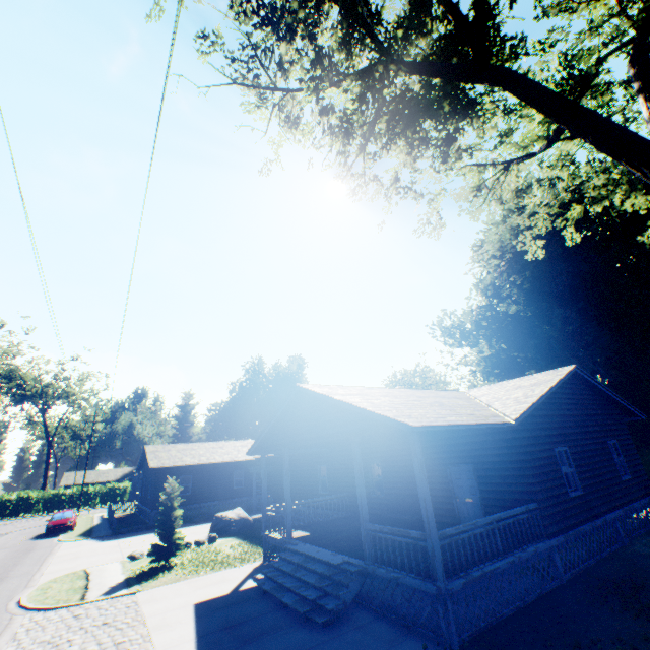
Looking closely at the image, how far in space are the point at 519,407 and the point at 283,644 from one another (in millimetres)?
9510

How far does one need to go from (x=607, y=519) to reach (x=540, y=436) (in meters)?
4.03

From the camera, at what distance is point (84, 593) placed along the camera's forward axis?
11992mm

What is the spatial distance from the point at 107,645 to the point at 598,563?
48.3 feet

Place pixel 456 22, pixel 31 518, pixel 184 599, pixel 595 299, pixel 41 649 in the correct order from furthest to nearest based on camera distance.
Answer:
pixel 31 518
pixel 595 299
pixel 184 599
pixel 41 649
pixel 456 22

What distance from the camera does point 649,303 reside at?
22641 millimetres

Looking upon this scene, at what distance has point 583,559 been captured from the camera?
413 inches

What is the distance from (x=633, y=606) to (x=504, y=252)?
23433mm

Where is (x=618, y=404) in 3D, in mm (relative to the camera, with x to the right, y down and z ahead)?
(14510, 3948, 16094)

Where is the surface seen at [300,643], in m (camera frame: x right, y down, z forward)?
(-0.58, 7.46, 7.62)

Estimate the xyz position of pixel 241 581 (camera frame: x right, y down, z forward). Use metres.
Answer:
(-3.11, 9.51, 12.05)

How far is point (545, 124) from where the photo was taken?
32.9 ft

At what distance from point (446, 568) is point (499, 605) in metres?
1.65

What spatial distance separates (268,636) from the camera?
8.05 metres

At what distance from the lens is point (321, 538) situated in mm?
12898

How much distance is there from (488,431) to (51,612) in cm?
1597

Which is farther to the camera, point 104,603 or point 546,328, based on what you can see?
point 546,328

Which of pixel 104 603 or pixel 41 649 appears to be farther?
pixel 104 603

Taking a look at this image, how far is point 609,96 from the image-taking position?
11.2m

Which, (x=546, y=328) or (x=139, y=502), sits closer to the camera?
(x=546, y=328)

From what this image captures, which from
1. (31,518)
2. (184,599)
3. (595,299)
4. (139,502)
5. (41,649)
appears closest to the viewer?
(41,649)

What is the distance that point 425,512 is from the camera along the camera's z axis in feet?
25.6

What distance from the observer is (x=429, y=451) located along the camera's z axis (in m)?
13.8
